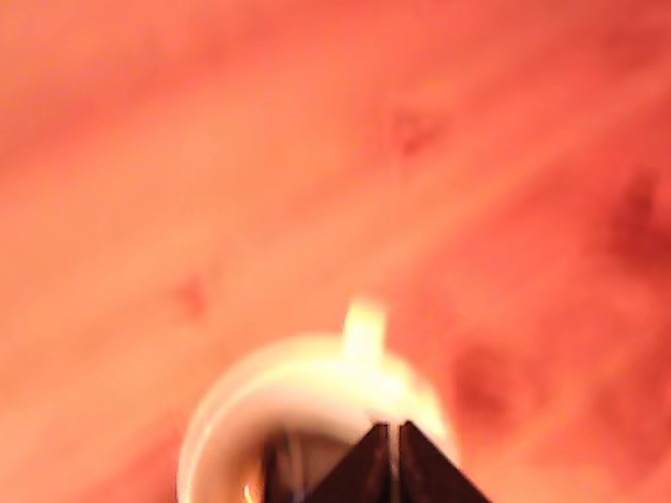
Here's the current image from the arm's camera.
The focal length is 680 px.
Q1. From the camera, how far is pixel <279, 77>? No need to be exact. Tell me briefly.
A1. From the lens, pixel <279, 77> is about 38cm away.

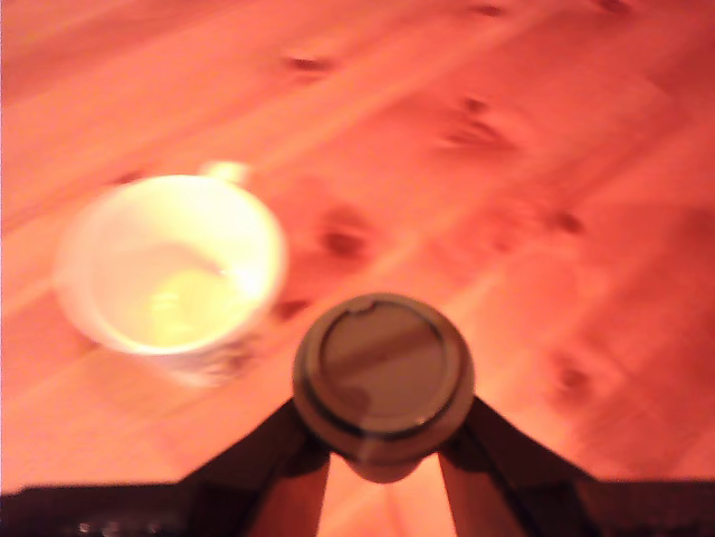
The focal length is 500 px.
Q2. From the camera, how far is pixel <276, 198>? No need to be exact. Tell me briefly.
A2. From the lens, pixel <276, 198> is about 32cm away.

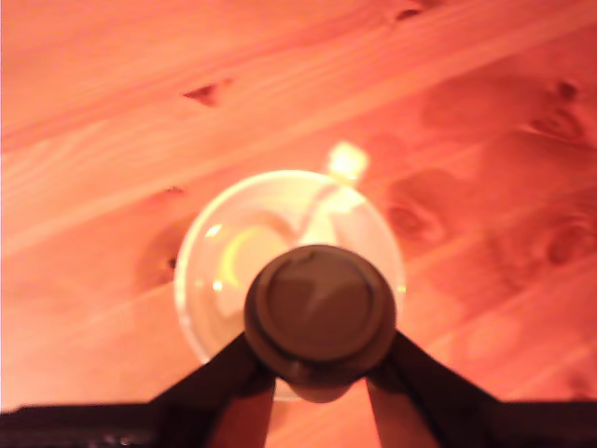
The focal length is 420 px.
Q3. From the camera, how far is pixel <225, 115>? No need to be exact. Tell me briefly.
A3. From the lens, pixel <225, 115> is about 24cm away.

